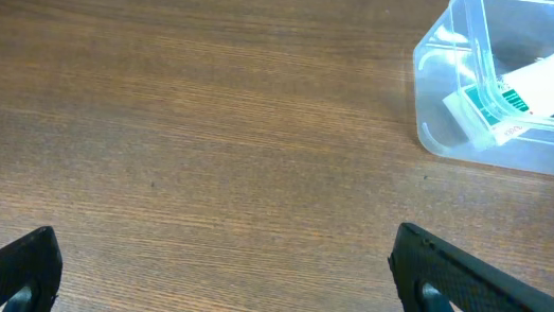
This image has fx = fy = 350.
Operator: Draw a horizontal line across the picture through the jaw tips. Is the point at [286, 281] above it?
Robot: No.
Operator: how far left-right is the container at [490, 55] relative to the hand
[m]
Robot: About 0.162 meters to the right, I think.
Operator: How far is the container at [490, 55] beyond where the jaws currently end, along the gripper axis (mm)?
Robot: About 138 millimeters.
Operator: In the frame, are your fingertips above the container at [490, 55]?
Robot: No.
